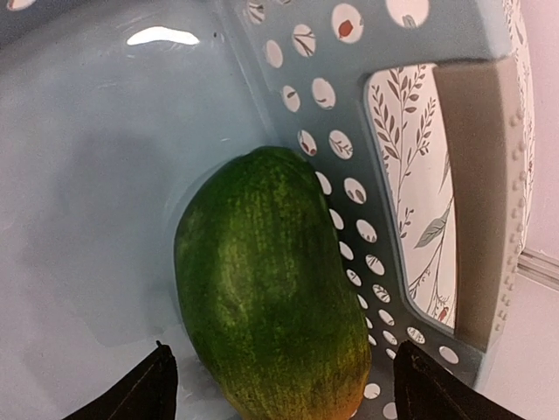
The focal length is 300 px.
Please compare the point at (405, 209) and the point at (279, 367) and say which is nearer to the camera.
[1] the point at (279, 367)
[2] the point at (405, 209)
[1]
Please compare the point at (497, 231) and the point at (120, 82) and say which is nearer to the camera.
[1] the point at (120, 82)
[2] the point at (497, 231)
[2]
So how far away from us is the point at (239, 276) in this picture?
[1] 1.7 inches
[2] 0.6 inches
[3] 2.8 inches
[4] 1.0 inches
[3]
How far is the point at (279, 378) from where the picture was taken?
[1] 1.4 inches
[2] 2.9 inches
[2]
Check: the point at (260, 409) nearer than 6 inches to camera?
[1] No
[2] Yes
[2]
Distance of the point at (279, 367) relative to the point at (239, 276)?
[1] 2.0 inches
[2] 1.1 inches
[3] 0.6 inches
[2]
